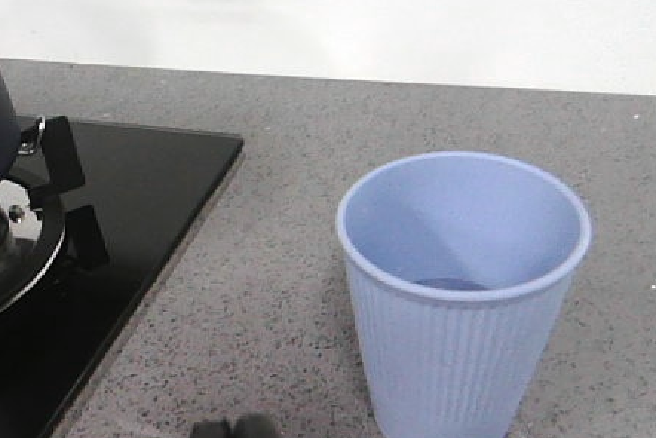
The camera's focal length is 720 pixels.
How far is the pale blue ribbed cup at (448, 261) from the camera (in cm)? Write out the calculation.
Actual size ≈ 11.6 cm
Edges: (378, 423), (494, 156)
Size in pixels = √((494 − 378)² + (423 − 156)²) = 291 px
Distance = focal length × actual size ÷ size in pixels = 720 × 11.6 ÷ 291 = 28.7 cm
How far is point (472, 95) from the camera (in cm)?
51.7
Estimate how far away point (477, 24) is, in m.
0.507
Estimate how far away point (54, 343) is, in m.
0.371
